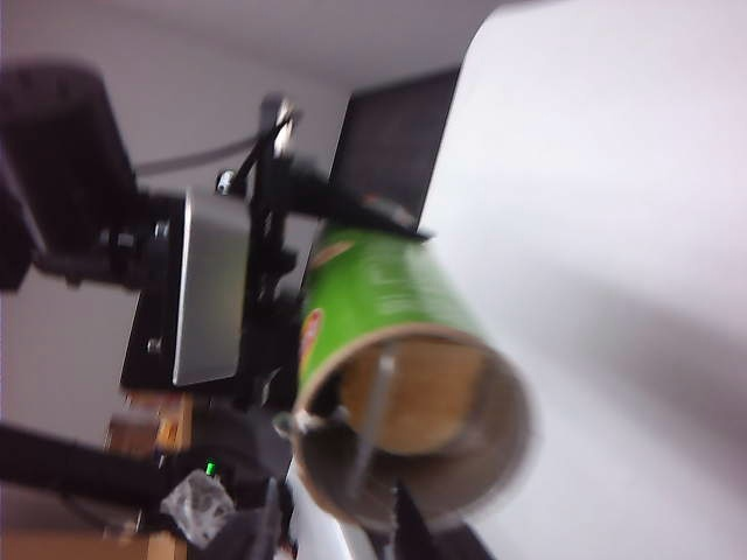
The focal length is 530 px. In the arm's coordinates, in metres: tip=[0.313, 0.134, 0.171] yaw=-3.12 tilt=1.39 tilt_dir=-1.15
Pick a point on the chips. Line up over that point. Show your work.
Chips: at (427, 404)
Spot straight below the gripper: right of the picture
Gap right in the picture ≈ -0.043 m
Gap up in the picture ≈ 0.038 m
Picture right, in the arm's axes = (cos(yaw), sin(yaw)) = (cos(-3.12), sin(-3.12)) = (-1.000, -0.022)
Picture up, in the arm's axes = (-sin(yaw), cos(yaw)) = (0.022, -1.000)
Move = gap right × picture right + gap up × picture up = -0.043 × (-1.000, -0.022) + 0.038 × (0.022, -1.000) = (0.044, -0.037) m
New position = tip + move = (0.313, 0.134) + (0.044, -0.037) = (0.357, 0.097) m
Length of the move = √(0.044² + (-0.037)²) = 0.057 m
Lined up before moving (within 0.02 m)? 0.057 ≥ 0.02, so no
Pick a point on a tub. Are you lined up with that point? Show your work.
Tub: at (409, 432)
Spot straight below the gripper: right of the picture
Gap right in the picture ≈ -0.053 m
Gap up in the picture ≈ 0.031 m
Picture right, in the arm's axes = (cos(yaw), sin(yaw)) = (cos(-3.12), sin(-3.12)) = (-1.000, -0.022)
Picture up, in the arm's axes = (-sin(yaw), cos(yaw)) = (0.022, -1.000)
Move = gap right × picture right + gap up × picture up = -0.053 × (-1.000, -0.022) + 0.031 × (0.022, -1.000) = (0.054, -0.030) m
New position = tip + move = (0.313, 0.134) + (0.054, -0.030) = (0.367, 0.104) m
Length of the move = √(0.054² + (-0.030)²) = 0.062 m
Lined up (within 0.02 m)? 0.062 ≥ 0.02, so no
